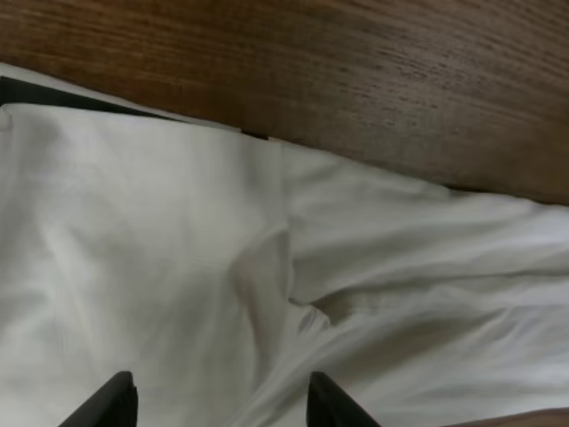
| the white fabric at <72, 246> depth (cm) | 14.5 |
